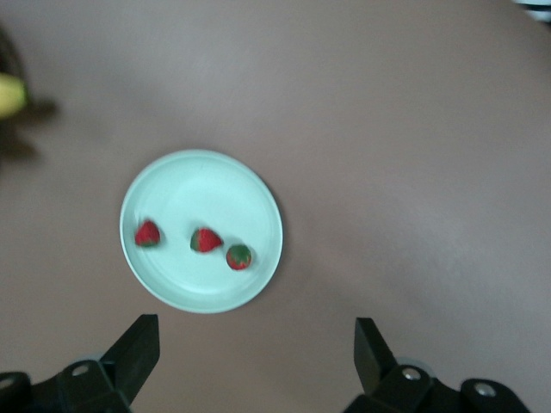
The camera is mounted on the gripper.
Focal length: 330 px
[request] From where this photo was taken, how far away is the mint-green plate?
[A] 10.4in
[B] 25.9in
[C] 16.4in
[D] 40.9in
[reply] [C] 16.4in
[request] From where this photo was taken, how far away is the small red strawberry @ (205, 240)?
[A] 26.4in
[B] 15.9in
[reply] [B] 15.9in
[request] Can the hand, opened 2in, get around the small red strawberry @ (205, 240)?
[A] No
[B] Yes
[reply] [B] Yes
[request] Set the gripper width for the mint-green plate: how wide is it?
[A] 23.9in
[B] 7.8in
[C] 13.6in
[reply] [B] 7.8in
